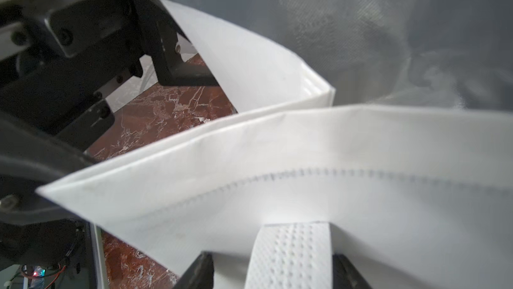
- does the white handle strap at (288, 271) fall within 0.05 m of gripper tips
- yes
